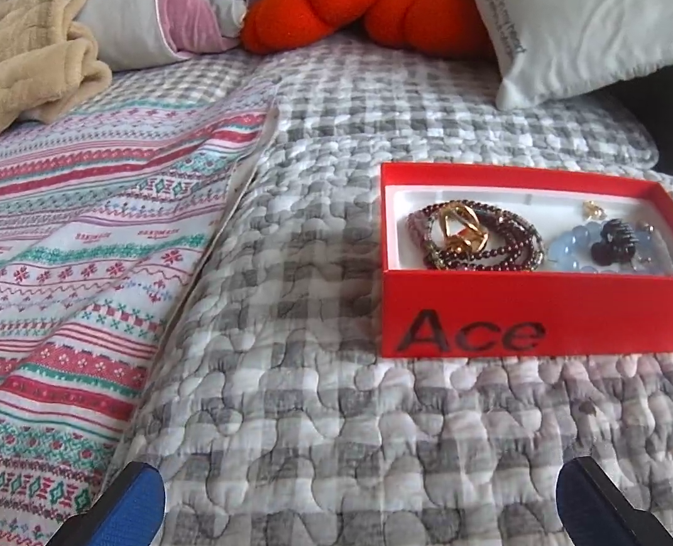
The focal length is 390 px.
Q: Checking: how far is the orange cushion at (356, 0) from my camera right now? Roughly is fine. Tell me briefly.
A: From the viewpoint of this photo, the orange cushion at (356, 0) is 0.64m away.
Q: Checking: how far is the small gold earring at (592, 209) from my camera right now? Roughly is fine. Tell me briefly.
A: From the viewpoint of this photo, the small gold earring at (592, 209) is 0.25m away.
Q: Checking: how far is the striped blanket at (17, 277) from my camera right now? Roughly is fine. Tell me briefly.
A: From the viewpoint of this photo, the striped blanket at (17, 277) is 0.37m away.
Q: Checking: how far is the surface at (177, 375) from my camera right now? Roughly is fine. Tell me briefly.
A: From the viewpoint of this photo, the surface at (177, 375) is 0.24m away.
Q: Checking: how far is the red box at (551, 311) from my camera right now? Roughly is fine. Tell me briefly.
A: From the viewpoint of this photo, the red box at (551, 311) is 0.20m away.
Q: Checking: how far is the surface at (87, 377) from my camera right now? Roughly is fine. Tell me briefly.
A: From the viewpoint of this photo, the surface at (87, 377) is 0.28m away.
